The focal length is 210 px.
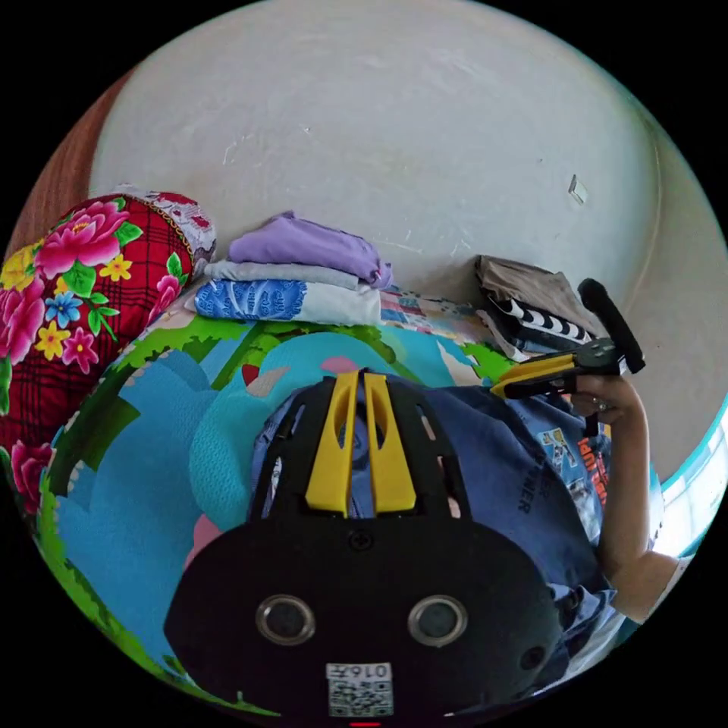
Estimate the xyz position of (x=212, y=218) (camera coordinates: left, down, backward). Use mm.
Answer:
(535, -519, -506)

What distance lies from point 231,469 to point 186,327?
0.342 meters

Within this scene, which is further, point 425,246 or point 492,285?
point 425,246

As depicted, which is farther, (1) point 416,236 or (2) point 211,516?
(1) point 416,236

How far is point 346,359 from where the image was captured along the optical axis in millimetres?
382

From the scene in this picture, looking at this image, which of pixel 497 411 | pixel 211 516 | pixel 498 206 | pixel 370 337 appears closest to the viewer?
pixel 211 516

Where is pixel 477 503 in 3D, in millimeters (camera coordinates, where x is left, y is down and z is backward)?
(-130, 159, -203)

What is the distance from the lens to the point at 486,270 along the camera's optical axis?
603 mm

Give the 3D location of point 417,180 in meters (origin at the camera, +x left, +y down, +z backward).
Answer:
(-0.161, -0.611, -0.517)

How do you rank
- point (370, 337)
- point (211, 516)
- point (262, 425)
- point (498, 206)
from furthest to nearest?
point (498, 206) > point (370, 337) > point (262, 425) > point (211, 516)

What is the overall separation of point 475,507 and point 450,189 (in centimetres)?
84.9

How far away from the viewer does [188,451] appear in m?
0.185

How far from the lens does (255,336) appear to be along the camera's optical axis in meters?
0.376

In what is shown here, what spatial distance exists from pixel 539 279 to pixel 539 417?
55.1 centimetres

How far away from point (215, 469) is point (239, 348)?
0.223m

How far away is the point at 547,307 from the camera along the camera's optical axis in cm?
45.4

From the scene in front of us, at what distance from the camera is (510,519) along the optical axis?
18.5 cm

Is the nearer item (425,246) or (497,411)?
(497,411)

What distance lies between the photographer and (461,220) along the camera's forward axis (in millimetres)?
607

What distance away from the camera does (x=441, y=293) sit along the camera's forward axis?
804 mm

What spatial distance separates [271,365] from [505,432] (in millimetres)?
375

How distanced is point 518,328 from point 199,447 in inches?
27.62

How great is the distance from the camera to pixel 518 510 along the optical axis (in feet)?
0.635
